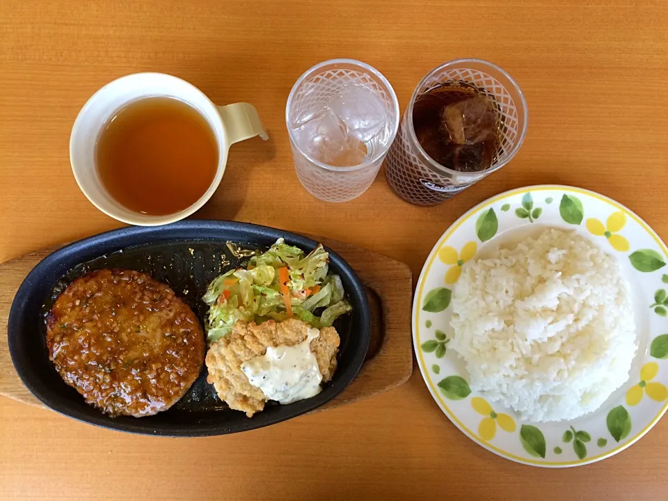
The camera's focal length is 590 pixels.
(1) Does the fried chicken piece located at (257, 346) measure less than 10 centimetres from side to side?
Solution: yes
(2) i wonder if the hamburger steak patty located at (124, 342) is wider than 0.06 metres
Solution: yes
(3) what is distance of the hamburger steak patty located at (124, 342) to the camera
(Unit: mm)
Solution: Maybe 428 millimetres.
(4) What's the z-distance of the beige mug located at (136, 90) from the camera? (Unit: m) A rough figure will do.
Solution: It's about 0.40 metres away.
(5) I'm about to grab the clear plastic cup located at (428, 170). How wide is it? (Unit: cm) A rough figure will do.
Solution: 8 centimetres
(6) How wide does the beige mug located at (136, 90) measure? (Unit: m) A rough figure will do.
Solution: It's about 0.10 metres across.
